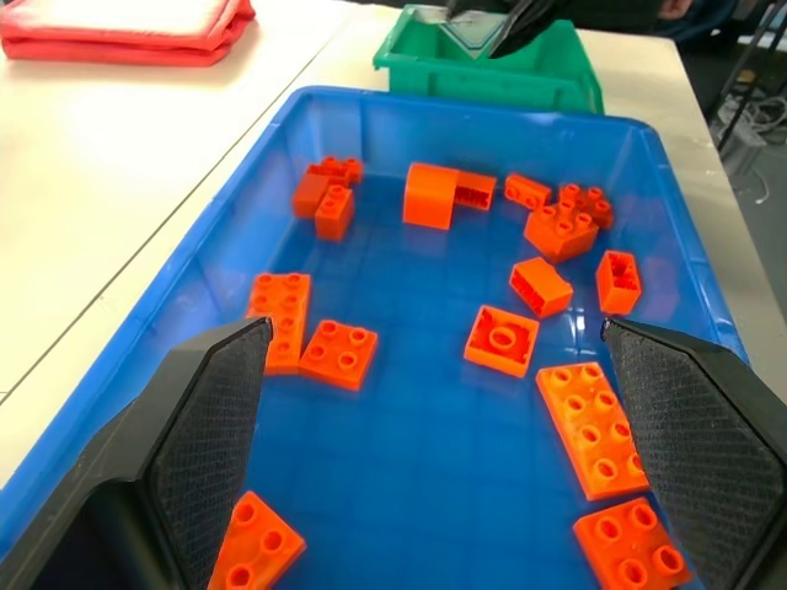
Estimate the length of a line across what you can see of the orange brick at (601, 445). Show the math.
Actual size ~ 5.9 cm
Edge pixels: (566, 365), (622, 493)
Size in the image = sqrt((622 - 566)**2 + (493 - 365)**2) = 140 px
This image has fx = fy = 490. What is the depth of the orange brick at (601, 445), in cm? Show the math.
Depth = focal length * actual size / size in the image = 490 * 5.9 / 140 = 20.6 cm
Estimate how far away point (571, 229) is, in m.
0.28
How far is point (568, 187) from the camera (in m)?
0.32
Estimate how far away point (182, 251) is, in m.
0.20
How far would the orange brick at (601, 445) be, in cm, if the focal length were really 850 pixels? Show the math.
Depth = focal length * actual size / size in the image = 850 * 5.9 / 140 = 35.8 cm
